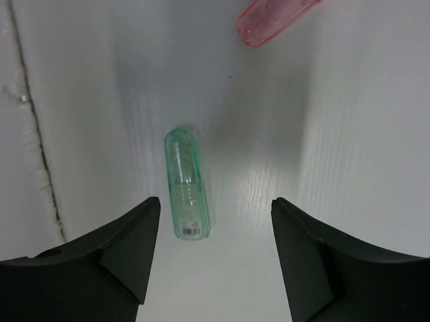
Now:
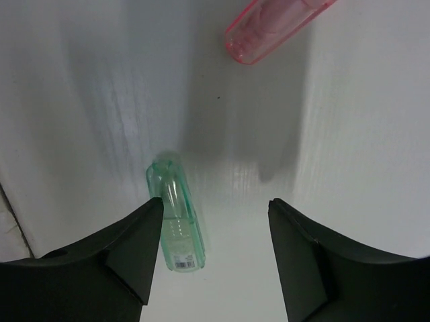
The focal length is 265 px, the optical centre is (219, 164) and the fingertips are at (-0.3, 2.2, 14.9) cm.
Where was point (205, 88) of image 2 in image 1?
[219, 67]
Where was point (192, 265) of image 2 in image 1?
[198, 233]
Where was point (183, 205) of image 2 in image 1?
[194, 172]
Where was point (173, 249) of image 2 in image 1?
[182, 214]
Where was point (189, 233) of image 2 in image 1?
[197, 200]
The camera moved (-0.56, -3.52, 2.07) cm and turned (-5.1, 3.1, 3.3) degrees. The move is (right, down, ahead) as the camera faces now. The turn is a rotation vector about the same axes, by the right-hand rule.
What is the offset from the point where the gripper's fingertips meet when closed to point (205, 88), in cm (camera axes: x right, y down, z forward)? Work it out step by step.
In image 1: (219, 67)
Lens distortion: small
Corrected for the turn = (219, 67) rotated by (5.1, -3.1, -3.3) degrees = (198, 40)
Shift in y = 40 - 88 = -48 px
Pixels from centre = 40 - 164 = -124 px
Depth = (focal length * move down - pixels from centre * move ahead) / shift = (265 * (-3.52) - (-124) * 2.07) / (-48) = (-932.8 - (-256.68)) / (-48) = -676.12 / (-48) = 14.1 cm
Right of the camera = (x - centre x) * depth / focal length = (205 - 219) * 14.1 / 265 = -0.7 cm
Down from the camera = (y - centre y) * depth / focal length = (88 - 164) * 14.1 / 265 = -4.0 cm
From the fingertips = (right, down, depth) - fingertips = (-0.7, -4.0, 14.1) - (-0.3, 2.2, 14.9) = (-0.4, -6.2, -0.8) cm
Between the fingers? no
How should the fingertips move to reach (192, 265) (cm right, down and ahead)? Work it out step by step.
In image 1: (198, 233)
Lens distortion: small
Corrected for the turn = (198, 233) rotated by (5.1, -3.1, -3.3) degrees = (187, 210)
Shift in y = 210 - 265 = -55 px
Pixels from centre = 210 - 164 = 46 px
Depth = (focal length * move down - pixels from centre * move ahead) / shift = (265 * (-3.52) - 46 * 2.07) / (-55) = (-932.8 - 95.22) / (-55) = -1028.02 / (-55) = 18.7 cm
Right of the camera = (x - centre x) * depth / focal length = (192 - 219) * 18.7 / 265 = -1.9 cm
Down from the camera = (y - centre y) * depth / focal length = (265 - 164) * 18.7 / 265 = 7.1 cm
From the fingertips = (right, down, depth) - fingertips = (-1.9, 7.1, 18.7) - (-0.3, 2.2, 14.9) = (-1.6, 4.9, 3.8) cm
Between the fingers? no
